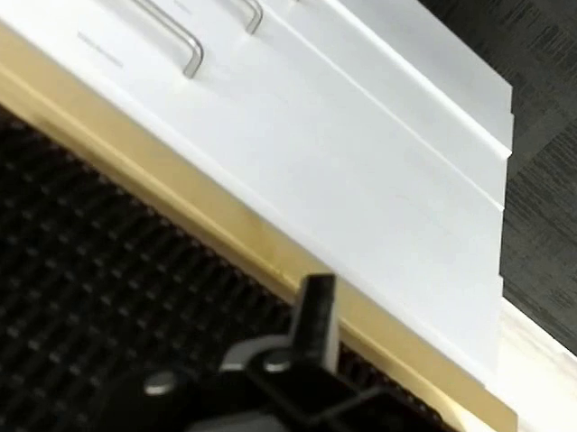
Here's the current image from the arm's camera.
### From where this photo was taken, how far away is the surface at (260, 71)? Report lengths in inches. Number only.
24.4

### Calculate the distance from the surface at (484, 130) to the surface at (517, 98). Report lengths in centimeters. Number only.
39.5

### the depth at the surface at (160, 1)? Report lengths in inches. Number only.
23.3

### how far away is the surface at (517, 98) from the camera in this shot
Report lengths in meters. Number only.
1.205

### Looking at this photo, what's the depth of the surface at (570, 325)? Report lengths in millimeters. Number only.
1401

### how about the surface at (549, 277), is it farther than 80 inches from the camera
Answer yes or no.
No

